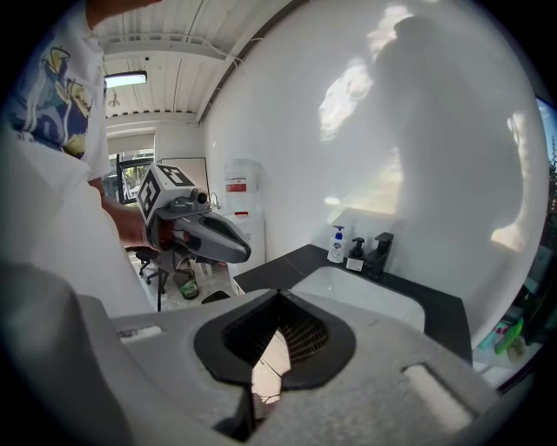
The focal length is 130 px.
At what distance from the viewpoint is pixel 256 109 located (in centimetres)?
84.2

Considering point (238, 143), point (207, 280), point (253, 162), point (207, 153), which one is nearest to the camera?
point (253, 162)

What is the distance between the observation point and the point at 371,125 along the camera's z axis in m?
0.381

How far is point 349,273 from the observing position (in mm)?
486

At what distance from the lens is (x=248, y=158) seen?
105.0cm

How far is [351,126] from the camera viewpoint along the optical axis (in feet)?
1.442

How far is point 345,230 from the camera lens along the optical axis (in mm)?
579

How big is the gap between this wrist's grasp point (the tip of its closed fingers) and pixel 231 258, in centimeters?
6.8

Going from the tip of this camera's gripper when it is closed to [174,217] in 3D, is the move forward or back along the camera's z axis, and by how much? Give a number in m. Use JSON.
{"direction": "forward", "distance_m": 0.033}

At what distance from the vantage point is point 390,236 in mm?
377

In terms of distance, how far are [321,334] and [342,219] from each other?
23.08 inches

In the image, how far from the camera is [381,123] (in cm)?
35.0

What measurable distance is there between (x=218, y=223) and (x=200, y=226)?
1.56 inches

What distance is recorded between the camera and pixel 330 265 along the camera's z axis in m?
0.548

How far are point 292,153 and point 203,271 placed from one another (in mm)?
1684

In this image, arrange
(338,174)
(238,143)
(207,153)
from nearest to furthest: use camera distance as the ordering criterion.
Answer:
(338,174), (238,143), (207,153)

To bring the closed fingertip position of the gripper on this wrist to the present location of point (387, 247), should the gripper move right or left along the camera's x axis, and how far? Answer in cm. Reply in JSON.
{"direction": "right", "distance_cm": 38.7}

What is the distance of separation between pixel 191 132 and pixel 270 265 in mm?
2965

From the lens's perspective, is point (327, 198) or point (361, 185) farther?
point (327, 198)

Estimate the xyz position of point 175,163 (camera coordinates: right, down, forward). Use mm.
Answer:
(-1946, -1124, 1923)

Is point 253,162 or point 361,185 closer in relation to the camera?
point 361,185

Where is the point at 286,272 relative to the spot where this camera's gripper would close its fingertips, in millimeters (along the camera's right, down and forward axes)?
(31, 140, 402)

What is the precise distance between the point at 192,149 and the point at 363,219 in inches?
115.85

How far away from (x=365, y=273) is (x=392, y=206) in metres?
0.286

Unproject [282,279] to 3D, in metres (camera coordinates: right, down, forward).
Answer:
(0.006, 0.205, 0.469)

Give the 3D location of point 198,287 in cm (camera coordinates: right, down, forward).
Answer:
(-93.4, 71.8, 128.0)

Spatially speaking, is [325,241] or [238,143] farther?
[238,143]
